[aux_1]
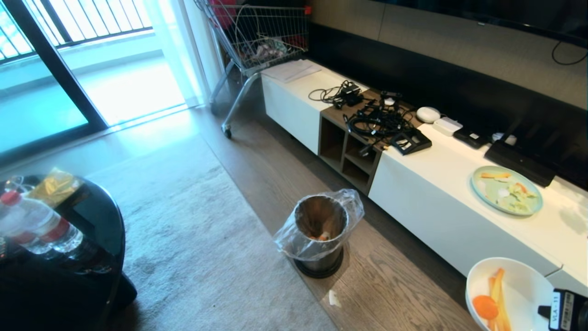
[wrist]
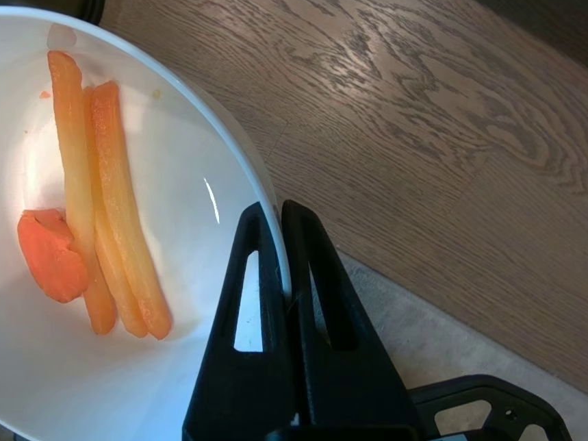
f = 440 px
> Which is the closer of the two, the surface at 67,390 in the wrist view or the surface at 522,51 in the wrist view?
The surface at 67,390 in the wrist view is nearer.
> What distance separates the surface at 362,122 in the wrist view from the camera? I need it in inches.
The camera is 28.7 inches from the surface at 362,122 in the wrist view.
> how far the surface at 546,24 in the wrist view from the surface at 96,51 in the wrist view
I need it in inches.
About 30.3 inches apart.
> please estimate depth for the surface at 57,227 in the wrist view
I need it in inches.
I'd estimate 5.2 inches.
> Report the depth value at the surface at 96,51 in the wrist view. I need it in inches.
About 4.4 inches.
